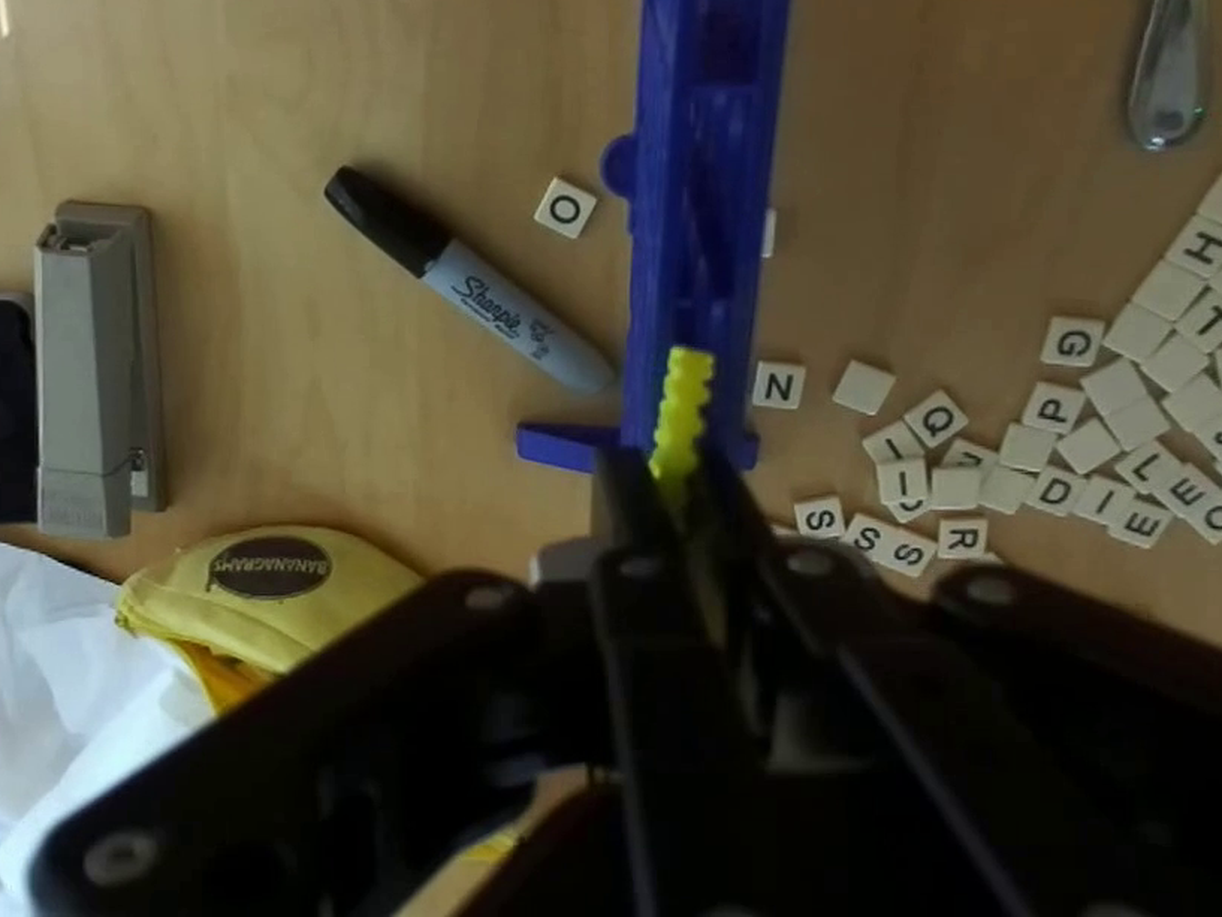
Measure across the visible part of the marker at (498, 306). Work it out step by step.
Real span ≈ 13.5 cm
Edge pixels: (333, 175), (602, 388)
Apparent span = √((602 - 333)² + (388 - 175)²) = 343 px
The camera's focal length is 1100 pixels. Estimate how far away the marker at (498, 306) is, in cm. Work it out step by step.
Distance from the camera = focal length × real span / apparent span = 1100 × 13.5 / 343 = 43.3 cm
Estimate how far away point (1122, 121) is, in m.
0.388
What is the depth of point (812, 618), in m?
0.116
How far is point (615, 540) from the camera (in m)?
0.143
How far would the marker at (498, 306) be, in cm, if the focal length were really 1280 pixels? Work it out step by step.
Distance from the camera = focal length × real span / apparent span = 1280 × 13.5 / 343 = 50.4 cm
